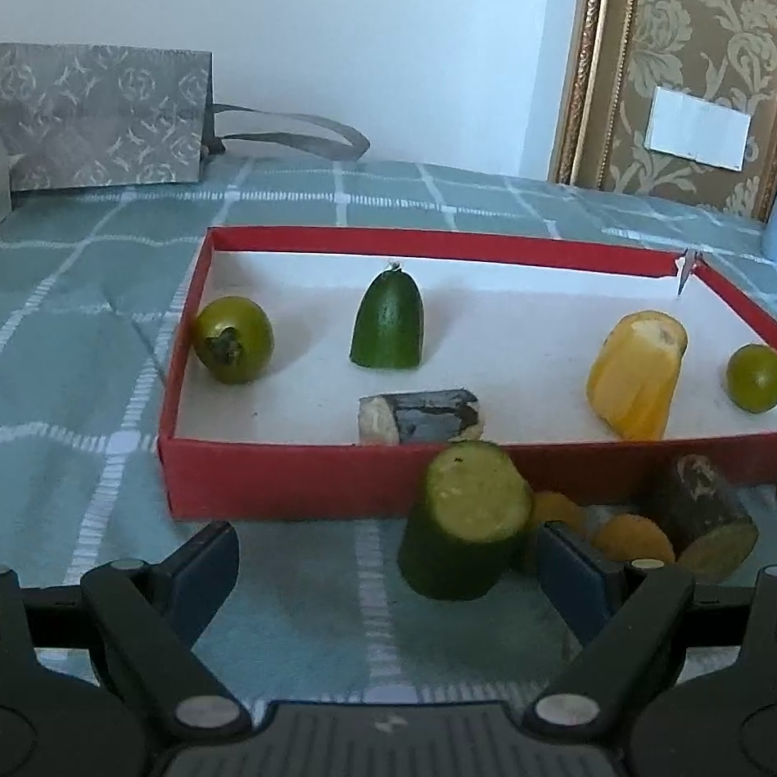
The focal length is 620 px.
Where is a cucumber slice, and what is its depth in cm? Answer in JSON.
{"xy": [465, 532], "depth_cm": 16.0}
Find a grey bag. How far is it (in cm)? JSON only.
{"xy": [78, 115], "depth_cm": 43.7}
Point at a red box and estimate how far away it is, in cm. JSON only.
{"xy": [214, 481], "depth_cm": 18.0}
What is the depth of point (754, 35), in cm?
65.7
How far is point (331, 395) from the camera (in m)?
0.259
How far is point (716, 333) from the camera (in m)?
0.359
